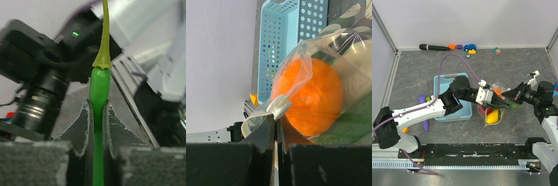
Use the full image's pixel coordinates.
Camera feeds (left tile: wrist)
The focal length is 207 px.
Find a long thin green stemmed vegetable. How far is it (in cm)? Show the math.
Position in the image: (99, 86)
Opposite edges: (89, 87), (109, 88)
Span in pixels = √((109 - 89)² + (88 - 87)²) = 20 px
Real span ≈ 1.3 cm
Depth = focal length · real span / span in pixels = 207 · 1.3 / 20 = 13.5 cm
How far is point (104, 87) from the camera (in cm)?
13.1
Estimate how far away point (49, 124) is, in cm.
27.3
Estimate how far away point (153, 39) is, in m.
0.722
